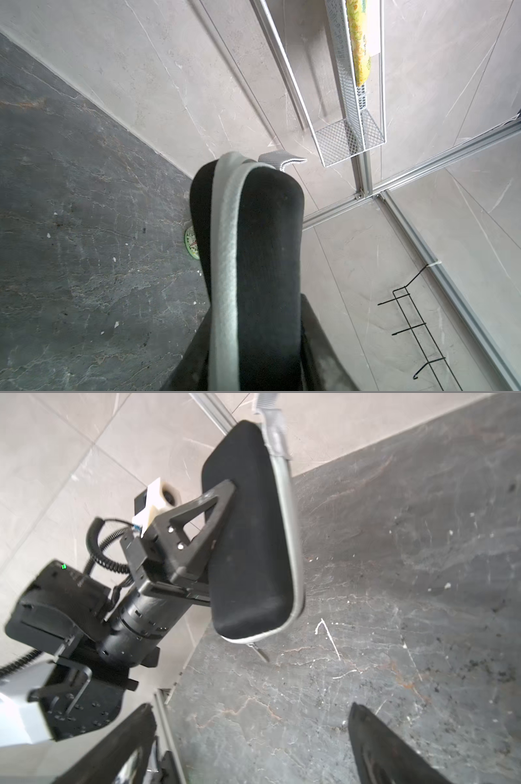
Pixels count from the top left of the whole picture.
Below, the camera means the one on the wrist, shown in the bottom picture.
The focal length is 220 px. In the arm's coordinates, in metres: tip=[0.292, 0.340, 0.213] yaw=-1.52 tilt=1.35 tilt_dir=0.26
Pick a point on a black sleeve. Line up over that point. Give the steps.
Black sleeve: pixel (248, 545)
Spot straight below the gripper: (411, 776)
Error right in the image: about 0.006 m (measured in the arm's xy plane; from this camera angle, the point appears left of the landing spot)
Error up in the image: about 0.100 m
Image right, in the arm's axes = (cos(yaw), sin(yaw)) = (cos(-1.52), sin(-1.52)) = (0.051, -0.999)
Image up, in the arm's axes = (-sin(yaw), cos(yaw)) = (0.999, 0.051)
Move = error right * image right + error up * image up = 0.006 * (0.051, -0.999) + 0.100 * (0.999, 0.051) = (0.100, -0.001) m
New position = tip + move = (0.292, 0.340) + (0.100, -0.001) = (0.392, 0.339) m
Distance to move = sqrt(0.100^2 + (-0.001)^2) = 0.100 m
Already lined up (within 0.02 m)? 0.100 >= 0.02, so no
